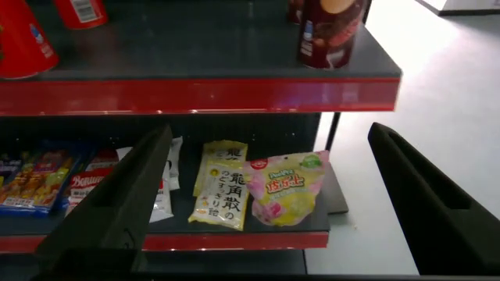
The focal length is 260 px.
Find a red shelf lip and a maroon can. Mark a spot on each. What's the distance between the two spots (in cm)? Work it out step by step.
Red shelf lip: pixel (276, 94), depth ≈ 29.9 cm
Maroon can: pixel (332, 16), depth ≈ 26.0 cm
Difference across the image ≈ 8.9 cm
Depth difference = 29.9 - 26.0 = 3.9 cm
Distance = √(difference across the image² + depth difference²) = √(8.9² + 3.9²) = 9.7 cm
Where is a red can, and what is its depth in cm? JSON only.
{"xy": [82, 12], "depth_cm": 40.2}
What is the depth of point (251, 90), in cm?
29.6
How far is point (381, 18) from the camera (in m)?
2.592
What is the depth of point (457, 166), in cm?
145.5
